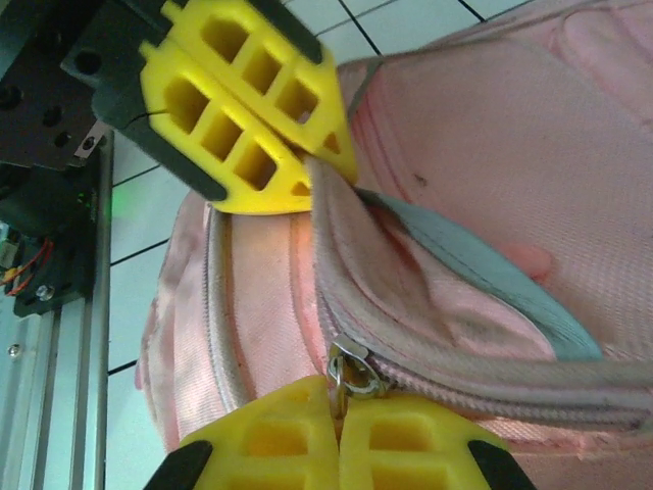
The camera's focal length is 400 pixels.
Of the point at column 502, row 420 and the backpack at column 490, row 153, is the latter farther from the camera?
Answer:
Yes.
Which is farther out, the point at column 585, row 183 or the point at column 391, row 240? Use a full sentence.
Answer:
In this photo, of the point at column 585, row 183 and the point at column 391, row 240, the more distant one is the point at column 585, row 183.
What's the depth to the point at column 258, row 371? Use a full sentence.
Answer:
Measured from the camera, the point at column 258, row 371 is 108 mm away.
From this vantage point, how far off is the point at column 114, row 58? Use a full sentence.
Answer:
From the viewpoint of this photo, the point at column 114, row 58 is 96 mm away.
